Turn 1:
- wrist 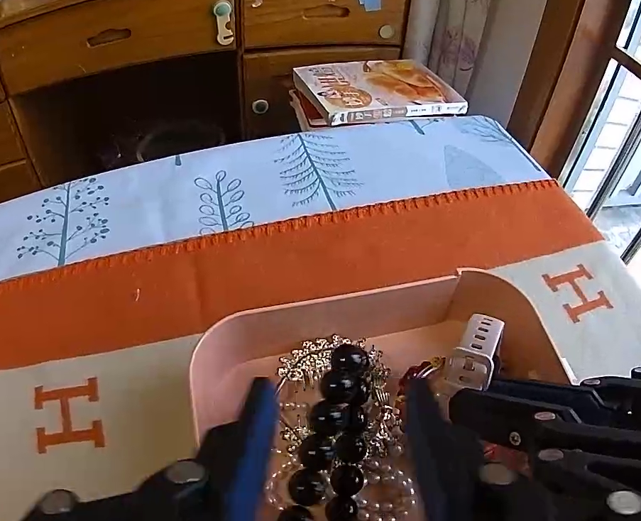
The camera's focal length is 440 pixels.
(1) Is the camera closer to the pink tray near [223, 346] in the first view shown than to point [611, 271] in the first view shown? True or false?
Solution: true
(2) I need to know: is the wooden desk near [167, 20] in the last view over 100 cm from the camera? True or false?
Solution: false
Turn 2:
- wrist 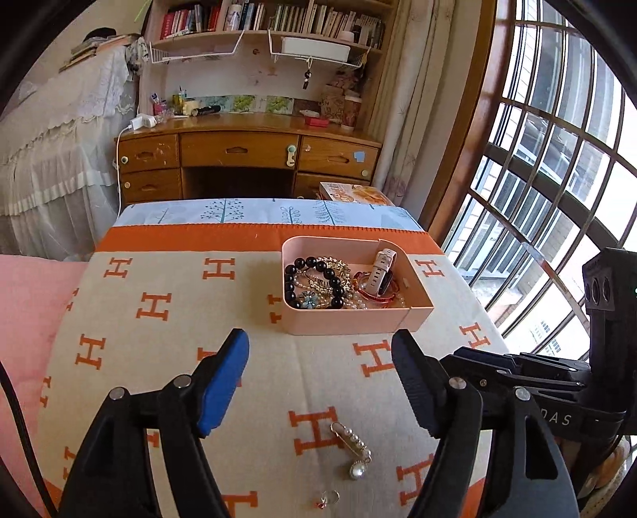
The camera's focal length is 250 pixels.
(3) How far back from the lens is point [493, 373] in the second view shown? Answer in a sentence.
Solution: That's 11.2 cm.
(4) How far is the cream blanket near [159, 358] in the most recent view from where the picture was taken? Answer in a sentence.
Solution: The camera is 21.0 cm from the cream blanket near [159, 358] in the most recent view.
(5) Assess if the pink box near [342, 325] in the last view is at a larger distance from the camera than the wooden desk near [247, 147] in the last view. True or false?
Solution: false
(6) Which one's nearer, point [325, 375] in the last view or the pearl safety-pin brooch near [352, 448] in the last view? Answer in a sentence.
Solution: That's the pearl safety-pin brooch near [352, 448] in the last view.
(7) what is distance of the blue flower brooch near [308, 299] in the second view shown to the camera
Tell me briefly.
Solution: 29.5 cm, roughly.
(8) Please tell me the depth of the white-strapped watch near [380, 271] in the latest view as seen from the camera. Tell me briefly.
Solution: 28.8 cm or so.
